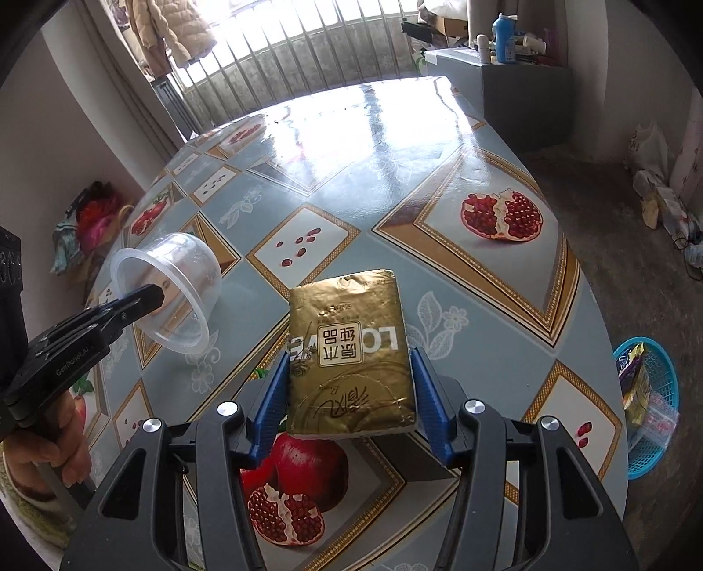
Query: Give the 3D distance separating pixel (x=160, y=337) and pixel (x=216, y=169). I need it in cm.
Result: 26.6 centimetres
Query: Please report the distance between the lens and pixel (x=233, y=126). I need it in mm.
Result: 431 millimetres
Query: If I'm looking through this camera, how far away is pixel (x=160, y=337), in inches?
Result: 6.5 inches
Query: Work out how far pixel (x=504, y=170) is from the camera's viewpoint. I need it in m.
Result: 0.177 metres
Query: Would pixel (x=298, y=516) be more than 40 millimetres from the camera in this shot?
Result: yes
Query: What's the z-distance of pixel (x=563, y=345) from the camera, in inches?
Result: 4.1 inches
